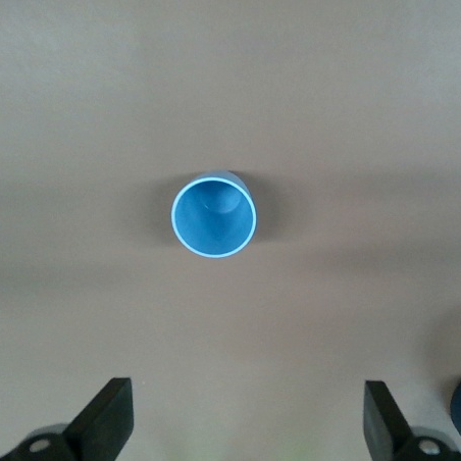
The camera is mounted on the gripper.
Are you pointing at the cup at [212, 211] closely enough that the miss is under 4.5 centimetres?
no
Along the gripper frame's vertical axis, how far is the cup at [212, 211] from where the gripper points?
up by 6.5 centimetres
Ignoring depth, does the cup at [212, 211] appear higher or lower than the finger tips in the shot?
higher
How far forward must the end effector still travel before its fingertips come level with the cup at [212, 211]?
about 31.8 centimetres
